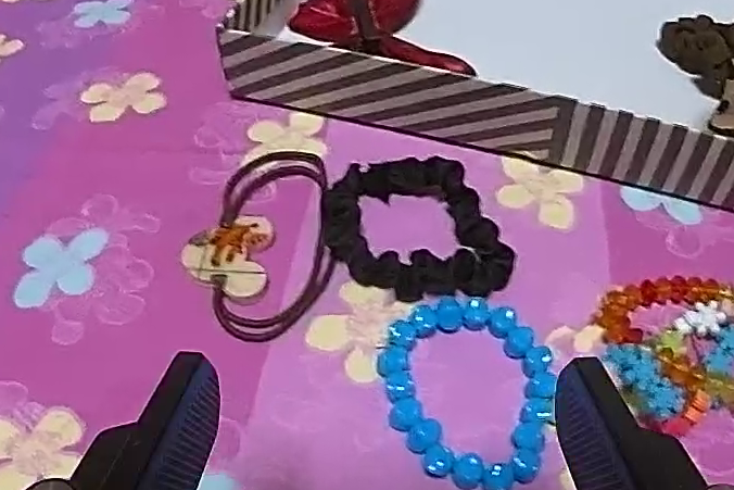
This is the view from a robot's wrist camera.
(1) how far is the red bow clip at (359, 11) from the striped box at (504, 120) in real life
Measure in cm. No need to be exact.
Solution: ~10 cm
(2) Please work out how wide the black scrunchie is. Measure in cm. No need to be exact.
Solution: ~6 cm
